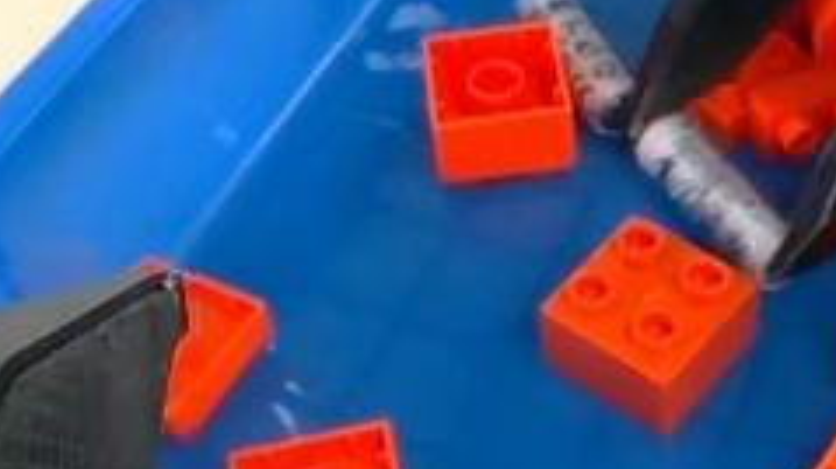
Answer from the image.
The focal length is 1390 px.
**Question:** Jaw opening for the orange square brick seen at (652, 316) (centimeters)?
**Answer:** Approximately 3.3 cm.

